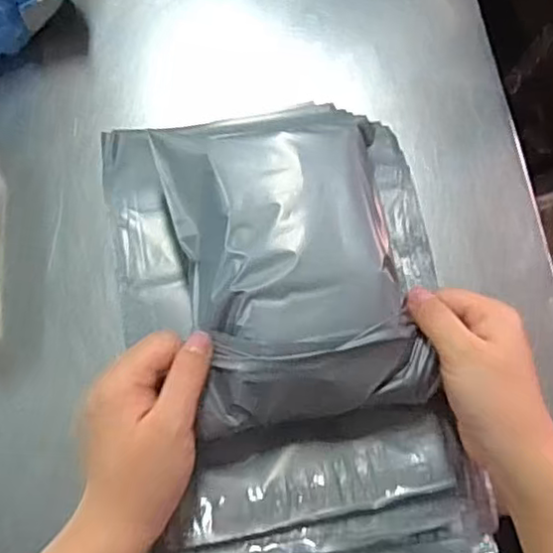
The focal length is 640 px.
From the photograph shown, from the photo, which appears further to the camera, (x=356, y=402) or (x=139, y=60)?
(x=139, y=60)

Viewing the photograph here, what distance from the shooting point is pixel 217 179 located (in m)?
0.40

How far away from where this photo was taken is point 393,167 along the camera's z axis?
47.8cm

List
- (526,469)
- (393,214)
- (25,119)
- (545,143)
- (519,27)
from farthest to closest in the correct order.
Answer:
(545,143) → (519,27) → (25,119) → (393,214) → (526,469)

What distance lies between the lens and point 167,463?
0.35 meters

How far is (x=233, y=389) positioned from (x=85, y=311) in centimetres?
16.0

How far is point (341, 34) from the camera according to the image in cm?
57.2

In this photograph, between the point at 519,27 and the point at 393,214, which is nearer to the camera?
the point at 393,214

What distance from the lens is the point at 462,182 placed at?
0.52 meters

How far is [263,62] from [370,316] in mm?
295

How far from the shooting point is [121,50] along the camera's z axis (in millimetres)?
564

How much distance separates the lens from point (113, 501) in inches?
13.63

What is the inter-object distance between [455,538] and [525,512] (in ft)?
0.19

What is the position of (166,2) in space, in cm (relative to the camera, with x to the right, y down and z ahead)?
(-10.1, -25.4, 58.1)

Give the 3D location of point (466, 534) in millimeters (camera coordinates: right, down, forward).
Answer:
(115, 153, 397)

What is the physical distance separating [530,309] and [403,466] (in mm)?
158

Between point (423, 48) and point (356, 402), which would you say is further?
point (423, 48)

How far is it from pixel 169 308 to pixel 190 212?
71 millimetres

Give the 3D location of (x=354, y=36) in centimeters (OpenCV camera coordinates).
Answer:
(7.3, -22.1, 57.0)

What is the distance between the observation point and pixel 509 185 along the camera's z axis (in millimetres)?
512

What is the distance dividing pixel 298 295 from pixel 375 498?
0.13 m

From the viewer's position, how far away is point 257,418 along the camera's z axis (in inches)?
15.11

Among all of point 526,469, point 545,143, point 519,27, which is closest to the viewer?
point 526,469
